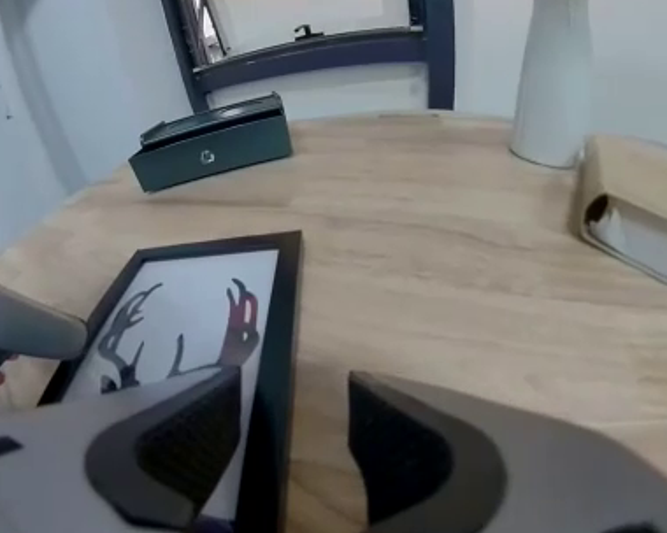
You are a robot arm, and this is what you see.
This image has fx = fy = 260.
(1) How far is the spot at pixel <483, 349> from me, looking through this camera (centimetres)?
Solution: 12.3 centimetres
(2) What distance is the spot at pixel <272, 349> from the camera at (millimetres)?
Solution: 127 millimetres
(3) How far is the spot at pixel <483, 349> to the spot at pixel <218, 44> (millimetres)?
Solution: 1300 millimetres
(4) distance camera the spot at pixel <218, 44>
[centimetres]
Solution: 81.8 centimetres
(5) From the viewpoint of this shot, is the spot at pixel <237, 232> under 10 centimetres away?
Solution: Nope
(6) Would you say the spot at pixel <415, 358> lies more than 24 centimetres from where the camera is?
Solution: Nope
